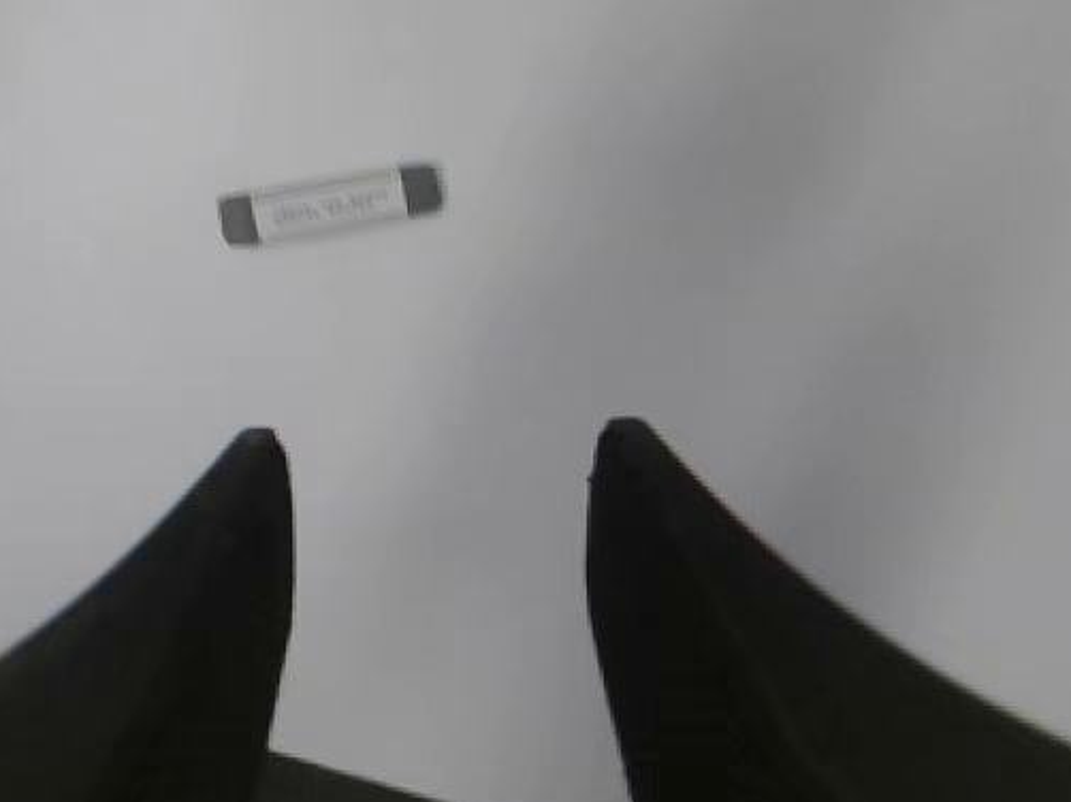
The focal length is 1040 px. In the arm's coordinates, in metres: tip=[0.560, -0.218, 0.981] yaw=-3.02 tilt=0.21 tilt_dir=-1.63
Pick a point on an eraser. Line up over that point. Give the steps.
Eraser: at (331, 207)
Going straight down, the gripper lands at: (411, 222)
Gap right in the picture ≈ -0.022 m
Gap up in the picture ≈ 0.007 m
Picture right, in the arm's axes = (cos(yaw), sin(yaw)) = (cos(-3.02), sin(-3.02)) = (-0.993, -0.121)
Picture up, in the arm's axes = (-sin(yaw), cos(yaw)) = (0.121, -0.993)
Move = gap right × picture right + gap up × picture up = -0.022 × (-0.993, -0.121) + 0.007 × (0.121, -0.993) = (0.023, -0.004) m
New position = tip + move = (0.560, -0.218) + (0.023, -0.004) = (0.583, -0.222) m
Length of the move = √(0.023² + (-0.004)²) = 0.023 m
Lined up before the move (within 0.02 m)? 0.023 ≥ 0.02, so no
